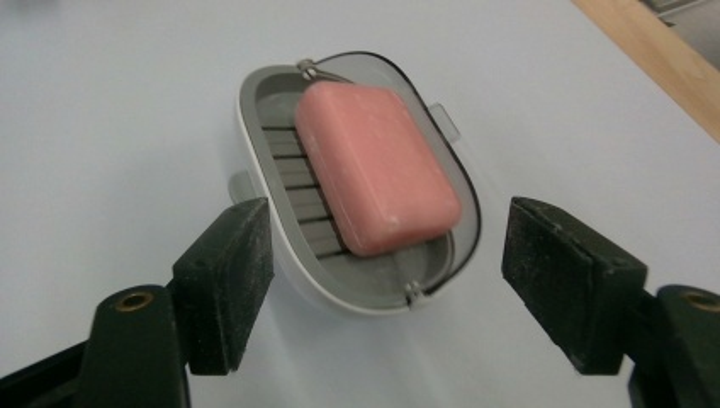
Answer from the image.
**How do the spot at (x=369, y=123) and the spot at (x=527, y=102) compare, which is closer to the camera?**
spot at (x=369, y=123)

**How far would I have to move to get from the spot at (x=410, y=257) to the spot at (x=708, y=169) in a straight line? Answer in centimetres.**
21.1

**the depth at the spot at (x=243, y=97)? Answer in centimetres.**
15.8

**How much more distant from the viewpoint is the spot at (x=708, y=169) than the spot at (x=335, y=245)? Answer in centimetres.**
7.7

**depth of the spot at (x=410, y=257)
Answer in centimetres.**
15.4

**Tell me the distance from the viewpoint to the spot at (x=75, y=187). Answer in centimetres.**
20.4

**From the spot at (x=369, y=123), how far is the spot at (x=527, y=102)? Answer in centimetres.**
14.2

